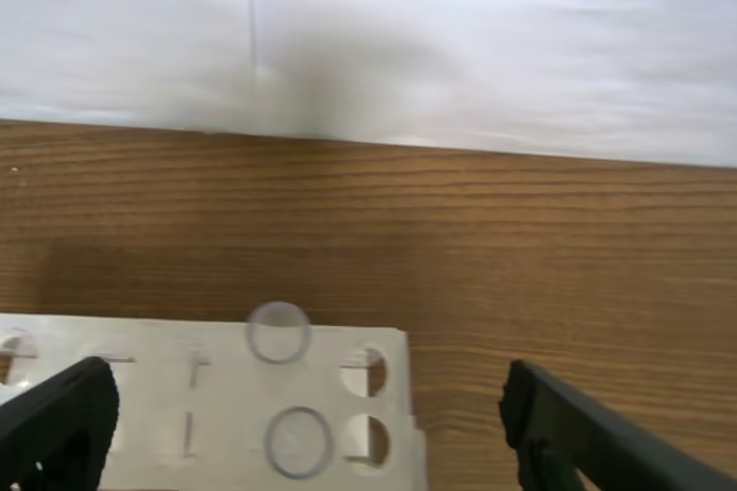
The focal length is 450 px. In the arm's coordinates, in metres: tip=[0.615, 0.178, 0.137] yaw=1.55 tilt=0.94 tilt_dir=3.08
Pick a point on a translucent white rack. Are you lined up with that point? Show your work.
Translucent white rack: pixel (247, 408)
Going straight down, the gripper lands at: (297, 411)
Offset right in the picture ≈ -0.017 m
Offset up in the picture ≈ 0.000 m
Picture right, in the arm's axes = (cos(yaw), sin(yaw)) = (cos(1.55), sin(1.55)) = (0.021, 1.000)
Picture up, in the arm's axes = (-sin(yaw), cos(yaw)) = (-1.000, 0.021)
Move = offset right × picture right + offset up × picture up = -0.017 × (0.021, 1.000) + 0.000 × (-1.000, 0.021) = (0.000, -0.017) m
New position = tip + move = (0.615, 0.178) + (0.000, -0.017) = (0.615, 0.161) m
Length of the move = √(0.000² + (-0.017)²) = 0.017 m
Lined up (within 0.02 m)? 0.017 < 0.02, so yes
